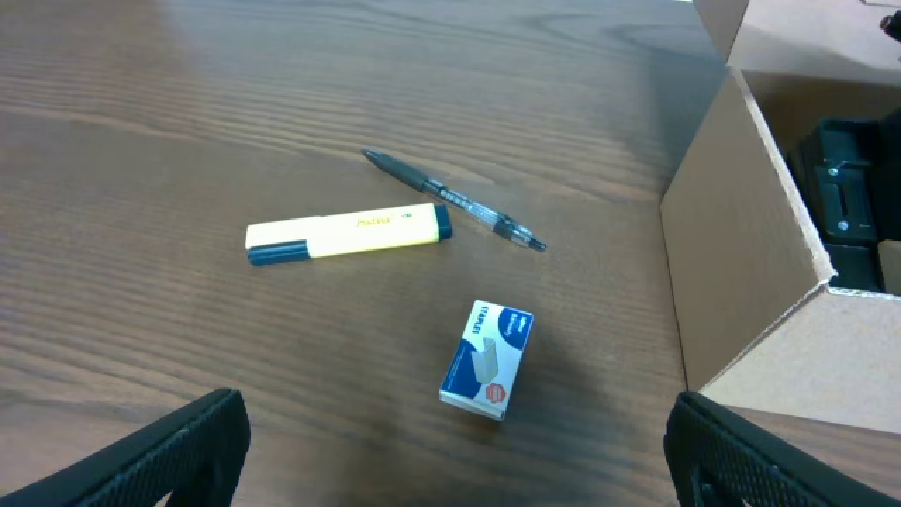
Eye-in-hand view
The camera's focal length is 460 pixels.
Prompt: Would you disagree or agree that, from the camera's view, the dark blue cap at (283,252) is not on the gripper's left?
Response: disagree

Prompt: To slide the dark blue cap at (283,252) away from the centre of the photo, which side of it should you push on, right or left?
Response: right

